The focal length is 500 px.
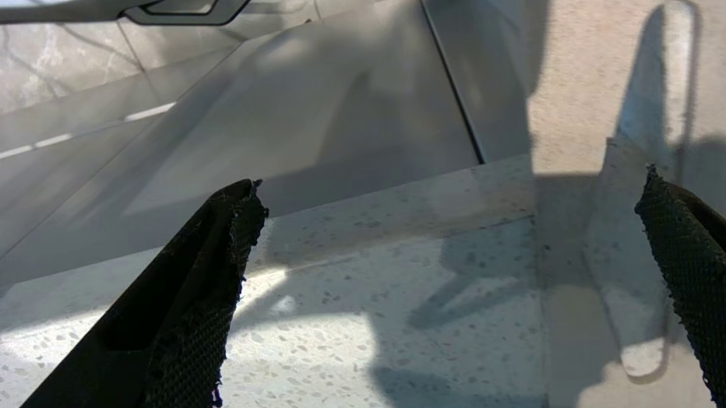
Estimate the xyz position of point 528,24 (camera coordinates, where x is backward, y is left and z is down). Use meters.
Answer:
(-0.132, -0.044, -0.048)

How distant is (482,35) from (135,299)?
442 millimetres

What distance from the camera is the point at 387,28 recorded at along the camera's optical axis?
63.5cm

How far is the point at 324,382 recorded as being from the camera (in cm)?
21.3

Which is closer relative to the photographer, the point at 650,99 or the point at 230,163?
the point at 650,99

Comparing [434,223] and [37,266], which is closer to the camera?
[434,223]

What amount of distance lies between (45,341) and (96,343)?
158mm

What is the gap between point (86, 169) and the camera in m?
0.46

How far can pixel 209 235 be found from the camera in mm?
102

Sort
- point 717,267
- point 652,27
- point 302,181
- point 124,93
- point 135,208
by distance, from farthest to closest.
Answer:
point 124,93 > point 135,208 > point 302,181 > point 652,27 > point 717,267

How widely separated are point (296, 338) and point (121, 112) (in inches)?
21.88

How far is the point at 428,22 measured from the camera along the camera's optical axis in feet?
1.95

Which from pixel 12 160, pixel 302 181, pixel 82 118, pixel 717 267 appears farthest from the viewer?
pixel 82 118

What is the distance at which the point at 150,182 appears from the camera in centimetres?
37.9

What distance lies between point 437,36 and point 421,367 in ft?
1.28

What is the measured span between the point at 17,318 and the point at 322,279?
0.13 m

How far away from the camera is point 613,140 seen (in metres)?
0.15

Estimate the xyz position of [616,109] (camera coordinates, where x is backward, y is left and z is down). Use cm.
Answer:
(-14.2, -7.4, -2.8)

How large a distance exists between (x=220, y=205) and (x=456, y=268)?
9.7 cm

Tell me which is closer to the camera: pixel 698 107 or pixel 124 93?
pixel 698 107

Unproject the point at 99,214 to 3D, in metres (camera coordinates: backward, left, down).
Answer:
(-0.351, 0.176, 0.007)

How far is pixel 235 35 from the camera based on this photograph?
0.93 m

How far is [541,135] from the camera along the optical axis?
147 mm
